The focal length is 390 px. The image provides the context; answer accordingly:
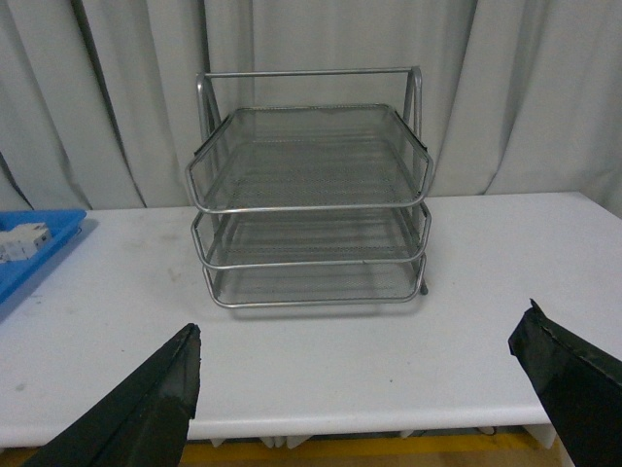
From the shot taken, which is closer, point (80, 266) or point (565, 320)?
point (565, 320)

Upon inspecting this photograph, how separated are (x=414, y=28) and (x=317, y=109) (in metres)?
0.195

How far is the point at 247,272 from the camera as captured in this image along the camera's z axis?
1.870 ft

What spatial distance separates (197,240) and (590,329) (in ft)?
1.539

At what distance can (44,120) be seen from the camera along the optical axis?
2.145 feet

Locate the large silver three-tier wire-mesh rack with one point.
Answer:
(311,195)

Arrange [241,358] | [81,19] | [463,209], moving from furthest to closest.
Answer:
[463,209] > [81,19] > [241,358]

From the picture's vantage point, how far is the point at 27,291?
0.549 m

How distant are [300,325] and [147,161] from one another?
44.7 centimetres

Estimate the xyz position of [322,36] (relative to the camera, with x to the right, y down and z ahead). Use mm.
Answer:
(17, -318, 606)

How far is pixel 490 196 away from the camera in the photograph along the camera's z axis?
2.486 ft

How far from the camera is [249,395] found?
0.392m

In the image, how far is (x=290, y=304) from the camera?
475mm

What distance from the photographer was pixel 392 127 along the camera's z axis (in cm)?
61.5

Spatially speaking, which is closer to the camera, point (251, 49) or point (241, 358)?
point (241, 358)

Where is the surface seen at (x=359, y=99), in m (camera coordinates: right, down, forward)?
(0.082, -0.237, 0.662)

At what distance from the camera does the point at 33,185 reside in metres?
0.722

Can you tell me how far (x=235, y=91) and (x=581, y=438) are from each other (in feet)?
2.191
